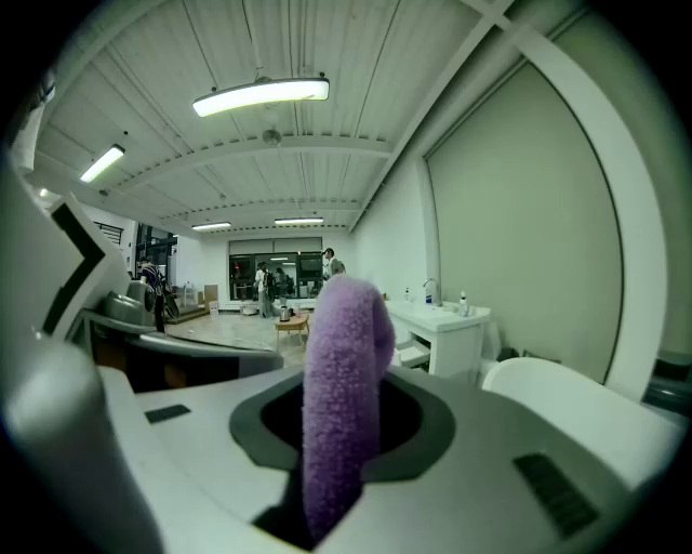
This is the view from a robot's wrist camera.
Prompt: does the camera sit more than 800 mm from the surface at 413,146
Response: Yes

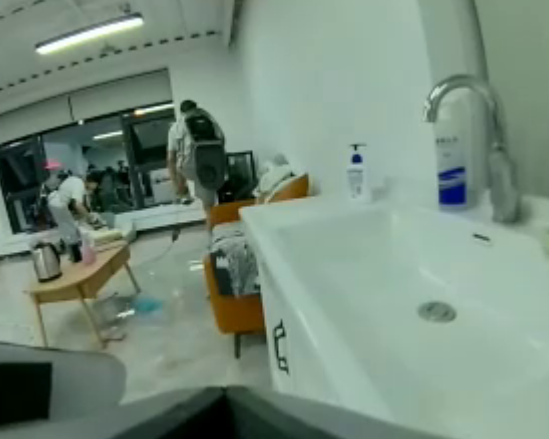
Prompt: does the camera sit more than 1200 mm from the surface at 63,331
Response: Yes

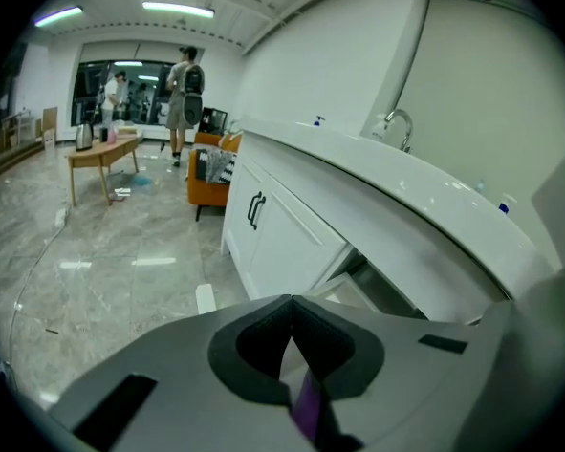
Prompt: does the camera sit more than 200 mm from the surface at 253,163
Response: Yes

